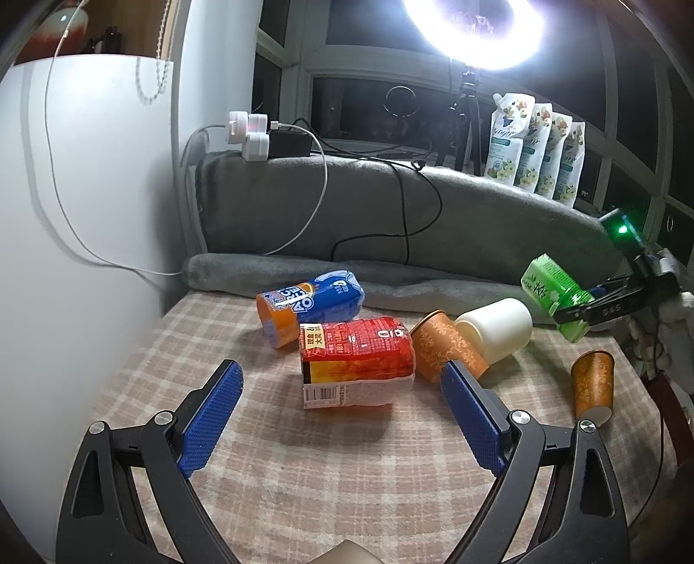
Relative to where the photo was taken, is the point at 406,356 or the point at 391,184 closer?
the point at 406,356

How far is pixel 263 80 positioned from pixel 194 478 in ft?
3.462

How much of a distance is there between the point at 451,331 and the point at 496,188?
9.14 inches

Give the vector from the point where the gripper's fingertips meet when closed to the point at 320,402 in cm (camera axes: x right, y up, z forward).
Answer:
(-1.7, -6.0, 7.6)

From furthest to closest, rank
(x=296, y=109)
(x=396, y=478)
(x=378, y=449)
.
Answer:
(x=296, y=109), (x=378, y=449), (x=396, y=478)

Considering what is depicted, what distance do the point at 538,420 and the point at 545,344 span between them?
0.515 ft

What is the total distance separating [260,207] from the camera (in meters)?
0.376

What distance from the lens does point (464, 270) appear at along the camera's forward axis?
39.1cm

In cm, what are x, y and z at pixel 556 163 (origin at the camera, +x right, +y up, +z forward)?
(48.0, 27.9, 40.3)

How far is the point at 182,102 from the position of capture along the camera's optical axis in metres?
0.305

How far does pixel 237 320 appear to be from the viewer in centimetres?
34.0

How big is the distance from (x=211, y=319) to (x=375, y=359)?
9.55 inches

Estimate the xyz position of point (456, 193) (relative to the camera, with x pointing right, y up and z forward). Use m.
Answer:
(0.159, 0.133, 0.333)

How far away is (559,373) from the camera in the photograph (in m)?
0.275

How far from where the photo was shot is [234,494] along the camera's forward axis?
153 millimetres

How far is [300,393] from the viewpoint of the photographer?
0.832 feet

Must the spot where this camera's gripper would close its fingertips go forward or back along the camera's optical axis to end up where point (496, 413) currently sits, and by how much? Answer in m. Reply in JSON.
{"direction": "back", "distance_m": 0.061}

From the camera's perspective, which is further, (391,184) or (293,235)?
(293,235)

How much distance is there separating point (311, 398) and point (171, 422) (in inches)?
5.82

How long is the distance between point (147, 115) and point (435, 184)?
43.7cm

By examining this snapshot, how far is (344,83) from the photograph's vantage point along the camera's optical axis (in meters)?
0.862

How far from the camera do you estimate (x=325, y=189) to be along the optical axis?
0.346 metres

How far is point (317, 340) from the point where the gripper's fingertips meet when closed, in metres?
0.085

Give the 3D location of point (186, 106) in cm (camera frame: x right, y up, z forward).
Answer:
(-26.7, 31.2, 31.9)

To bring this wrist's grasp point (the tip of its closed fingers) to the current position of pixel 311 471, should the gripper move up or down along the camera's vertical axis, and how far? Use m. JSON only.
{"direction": "down", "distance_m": 0.117}

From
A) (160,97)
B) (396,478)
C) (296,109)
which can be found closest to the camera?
(396,478)

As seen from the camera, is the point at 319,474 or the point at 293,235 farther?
the point at 293,235
